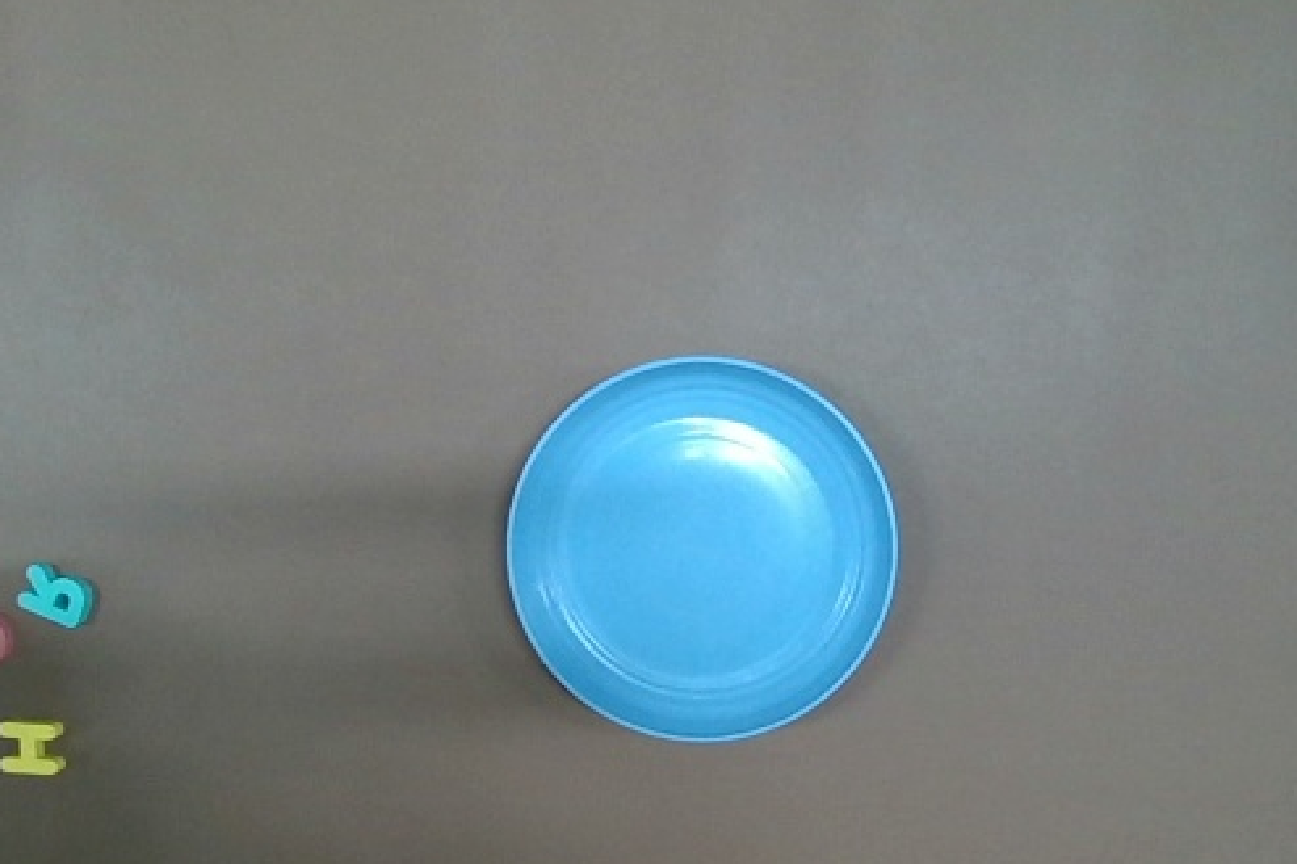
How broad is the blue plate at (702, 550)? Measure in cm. approx. 19.9 centimeters
